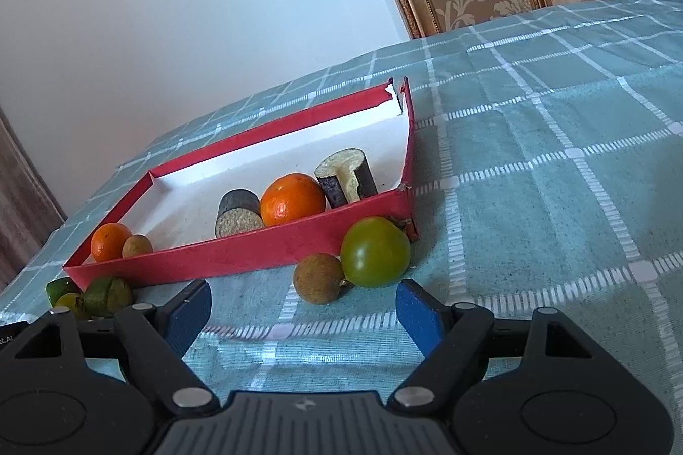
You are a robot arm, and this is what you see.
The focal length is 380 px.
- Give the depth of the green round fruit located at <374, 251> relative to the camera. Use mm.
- I'd estimate 171 mm.
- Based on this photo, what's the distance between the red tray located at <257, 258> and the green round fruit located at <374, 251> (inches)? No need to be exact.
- About 3 in, straight-line.
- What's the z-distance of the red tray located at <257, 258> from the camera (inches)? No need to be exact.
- Roughly 9 in from the viewpoint.
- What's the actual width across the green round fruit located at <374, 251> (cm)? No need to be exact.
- Around 3 cm across.
